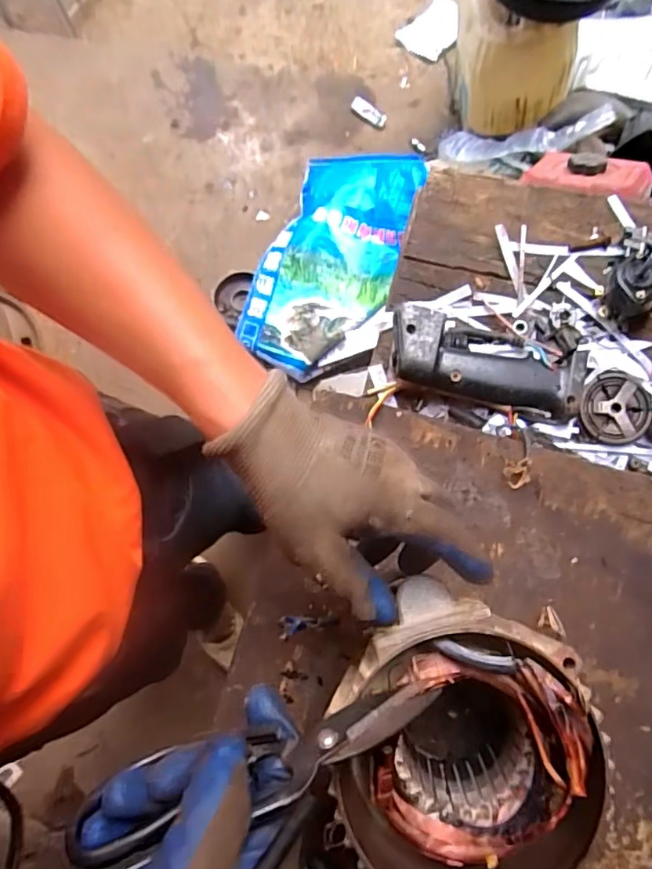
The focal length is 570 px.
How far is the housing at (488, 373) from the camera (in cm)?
51.4
